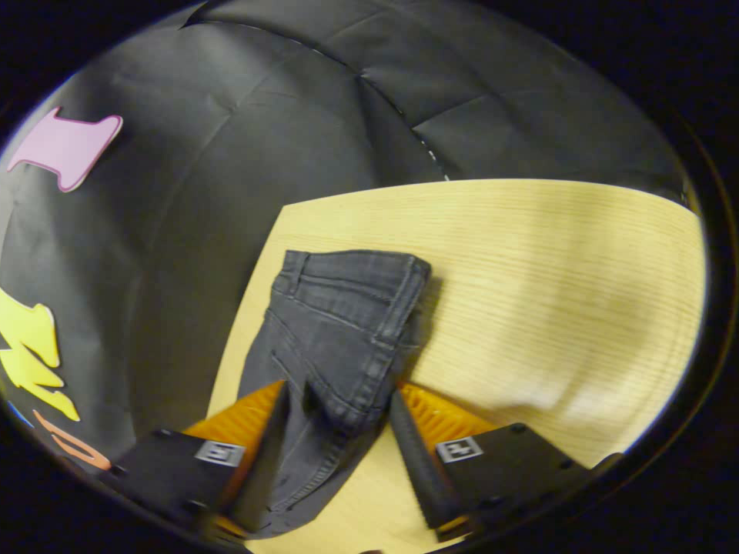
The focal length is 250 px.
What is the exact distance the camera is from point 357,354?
0.426 feet

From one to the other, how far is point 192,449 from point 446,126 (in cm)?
73.1

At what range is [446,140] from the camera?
0.540 metres

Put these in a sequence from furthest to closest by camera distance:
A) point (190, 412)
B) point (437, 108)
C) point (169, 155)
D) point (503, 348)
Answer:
point (437, 108)
point (190, 412)
point (169, 155)
point (503, 348)

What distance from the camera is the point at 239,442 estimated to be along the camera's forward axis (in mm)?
63

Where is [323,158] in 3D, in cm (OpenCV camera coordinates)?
(-8.4, -27.0, 43.8)

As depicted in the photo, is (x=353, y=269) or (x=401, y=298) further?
(x=353, y=269)

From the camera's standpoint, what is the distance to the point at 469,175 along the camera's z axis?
2.014ft

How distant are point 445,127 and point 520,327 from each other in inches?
24.60

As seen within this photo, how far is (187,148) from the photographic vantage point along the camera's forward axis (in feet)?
0.958

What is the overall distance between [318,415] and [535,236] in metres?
0.171

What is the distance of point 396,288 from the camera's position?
129mm

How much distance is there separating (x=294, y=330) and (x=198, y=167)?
1.272 feet

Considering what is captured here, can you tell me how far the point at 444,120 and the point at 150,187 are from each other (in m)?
0.665

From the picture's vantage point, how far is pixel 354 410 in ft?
0.369

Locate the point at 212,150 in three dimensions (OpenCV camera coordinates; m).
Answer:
(-0.274, -0.270, 0.327)

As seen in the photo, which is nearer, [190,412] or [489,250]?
[489,250]

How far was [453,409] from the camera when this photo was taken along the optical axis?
0.096 metres

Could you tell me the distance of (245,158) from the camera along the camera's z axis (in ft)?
1.230

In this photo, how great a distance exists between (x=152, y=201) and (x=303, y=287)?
1.150 ft

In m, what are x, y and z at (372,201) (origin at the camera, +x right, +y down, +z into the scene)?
(0.004, -0.083, 0.229)

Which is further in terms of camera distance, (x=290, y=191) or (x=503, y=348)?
(x=290, y=191)

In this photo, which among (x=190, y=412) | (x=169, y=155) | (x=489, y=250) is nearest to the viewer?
(x=489, y=250)
